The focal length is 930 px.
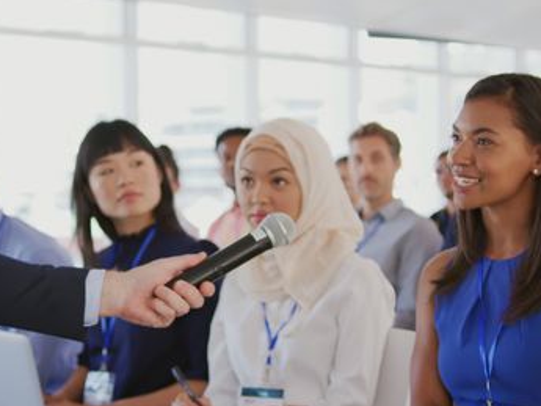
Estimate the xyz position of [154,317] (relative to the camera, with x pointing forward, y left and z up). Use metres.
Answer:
(1.83, 0.23, -0.23)

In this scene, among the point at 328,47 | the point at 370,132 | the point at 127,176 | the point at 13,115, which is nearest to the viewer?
the point at 127,176

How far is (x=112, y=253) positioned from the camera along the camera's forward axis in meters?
3.43

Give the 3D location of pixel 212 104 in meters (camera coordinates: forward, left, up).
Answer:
(11.91, 0.74, 1.26)

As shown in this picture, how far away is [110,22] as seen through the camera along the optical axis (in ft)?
36.2

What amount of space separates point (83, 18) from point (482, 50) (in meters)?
6.73

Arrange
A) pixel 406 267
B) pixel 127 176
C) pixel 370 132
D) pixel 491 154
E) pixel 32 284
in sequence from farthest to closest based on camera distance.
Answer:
1. pixel 370 132
2. pixel 406 267
3. pixel 127 176
4. pixel 491 154
5. pixel 32 284

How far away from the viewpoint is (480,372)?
2222mm

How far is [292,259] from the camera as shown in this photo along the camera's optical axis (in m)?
2.75

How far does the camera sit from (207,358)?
3029 millimetres

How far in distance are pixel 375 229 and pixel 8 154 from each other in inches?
238

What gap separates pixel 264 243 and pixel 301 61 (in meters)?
11.1

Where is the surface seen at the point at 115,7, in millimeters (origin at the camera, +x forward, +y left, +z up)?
(11017, 1842, 2327)

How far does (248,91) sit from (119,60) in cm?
186

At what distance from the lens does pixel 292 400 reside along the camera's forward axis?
261 cm

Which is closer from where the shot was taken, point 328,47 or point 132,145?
point 132,145

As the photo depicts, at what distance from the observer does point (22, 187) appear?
1043 centimetres

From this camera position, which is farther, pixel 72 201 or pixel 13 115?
pixel 13 115

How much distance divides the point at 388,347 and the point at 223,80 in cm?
964

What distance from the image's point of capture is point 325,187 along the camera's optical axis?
2916 millimetres

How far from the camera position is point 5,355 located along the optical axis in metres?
2.72

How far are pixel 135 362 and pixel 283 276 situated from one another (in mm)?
690
